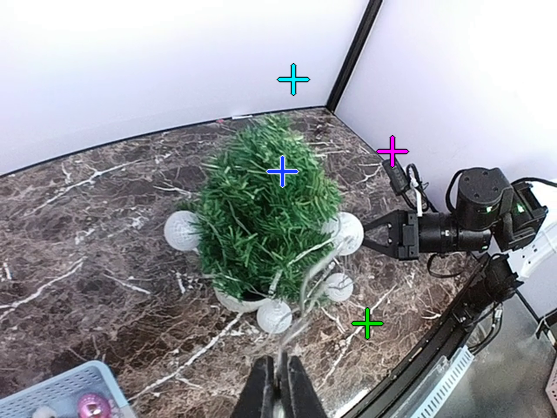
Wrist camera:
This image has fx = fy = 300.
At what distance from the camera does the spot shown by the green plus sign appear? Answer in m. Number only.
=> 0.488
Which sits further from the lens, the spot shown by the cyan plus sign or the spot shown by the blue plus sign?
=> spot shown by the cyan plus sign
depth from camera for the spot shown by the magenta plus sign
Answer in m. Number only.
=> 0.905
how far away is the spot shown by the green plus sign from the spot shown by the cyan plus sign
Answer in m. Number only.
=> 0.712
